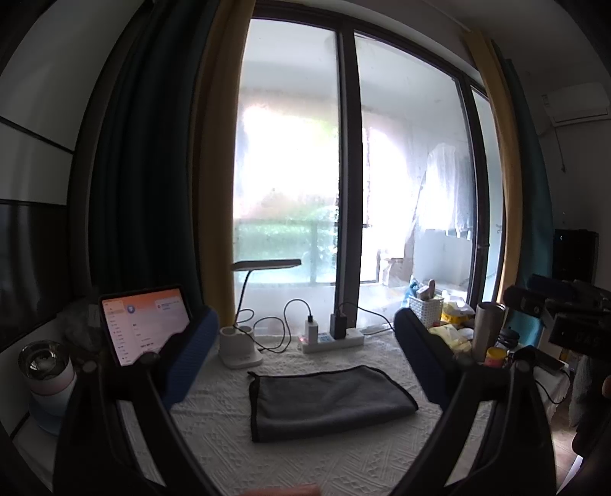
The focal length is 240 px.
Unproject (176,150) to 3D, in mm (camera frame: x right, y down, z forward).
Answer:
(-313, -240, 482)

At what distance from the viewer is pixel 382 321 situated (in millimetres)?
890

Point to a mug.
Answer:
(46, 366)

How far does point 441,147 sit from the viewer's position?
3.095ft

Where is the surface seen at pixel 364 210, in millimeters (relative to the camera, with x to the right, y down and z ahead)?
(228, -138, 840)

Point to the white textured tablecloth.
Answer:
[305,454]

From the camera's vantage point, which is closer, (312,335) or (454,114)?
(312,335)

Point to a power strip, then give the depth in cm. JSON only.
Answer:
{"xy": [332, 339], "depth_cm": 63.2}

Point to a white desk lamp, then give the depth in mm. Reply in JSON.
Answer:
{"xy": [240, 347], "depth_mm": 539}

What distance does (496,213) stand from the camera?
1069 millimetres

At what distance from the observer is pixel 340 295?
837mm

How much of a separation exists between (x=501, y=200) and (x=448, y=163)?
0.58m

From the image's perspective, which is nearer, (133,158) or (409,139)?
(133,158)

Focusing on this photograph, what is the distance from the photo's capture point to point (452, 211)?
1007 millimetres

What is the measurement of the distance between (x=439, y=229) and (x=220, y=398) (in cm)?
109.3

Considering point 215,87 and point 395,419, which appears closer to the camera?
point 395,419

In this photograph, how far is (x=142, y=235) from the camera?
52.1 cm

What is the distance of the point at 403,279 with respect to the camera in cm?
94.4

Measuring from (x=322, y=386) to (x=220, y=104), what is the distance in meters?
0.73

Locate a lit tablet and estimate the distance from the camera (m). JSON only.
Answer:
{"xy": [147, 322], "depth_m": 0.443}

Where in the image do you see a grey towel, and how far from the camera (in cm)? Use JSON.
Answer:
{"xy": [328, 397], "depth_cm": 39.4}

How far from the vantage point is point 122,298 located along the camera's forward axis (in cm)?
41.0

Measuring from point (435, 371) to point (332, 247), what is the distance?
0.78 m
